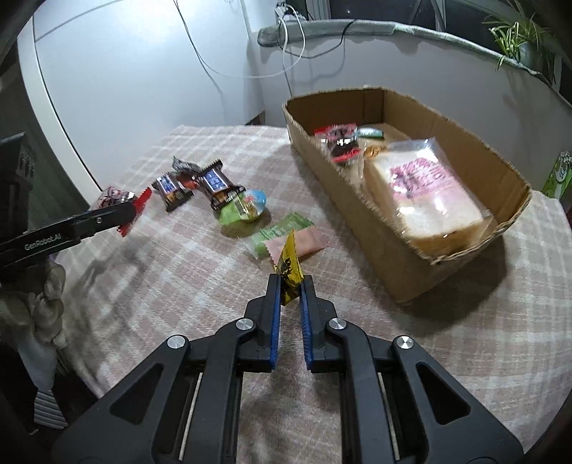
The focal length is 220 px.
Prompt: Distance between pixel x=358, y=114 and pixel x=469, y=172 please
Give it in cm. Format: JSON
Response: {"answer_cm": 18.1}

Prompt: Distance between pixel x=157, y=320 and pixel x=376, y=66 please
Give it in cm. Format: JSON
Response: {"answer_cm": 70.7}

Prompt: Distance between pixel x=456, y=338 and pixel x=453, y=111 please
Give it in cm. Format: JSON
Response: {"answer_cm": 62.7}

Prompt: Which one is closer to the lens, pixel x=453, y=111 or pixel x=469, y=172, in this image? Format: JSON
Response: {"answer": "pixel x=469, y=172"}

